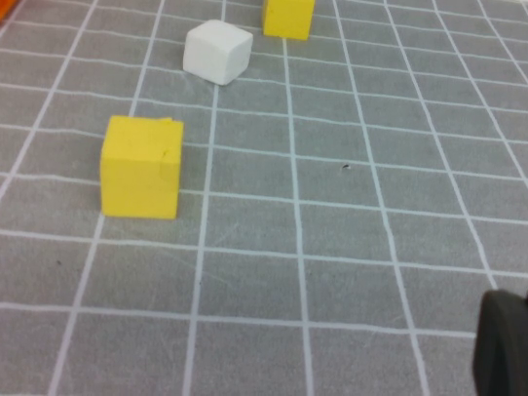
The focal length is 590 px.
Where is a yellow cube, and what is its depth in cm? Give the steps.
Position in the image: (142, 147)
Edges: (138, 216), (143, 118)
Size in the image = sqrt((143 - 138)^2 + (216 - 118)^2) = 98 px
Real size ≈ 4.8 cm
Distance from the camera = focal length * real size / size in the image = 590 * 4.8 / 98 = 28.9 cm
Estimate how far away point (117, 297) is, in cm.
25.5
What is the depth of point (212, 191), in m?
0.32
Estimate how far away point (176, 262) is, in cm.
27.4
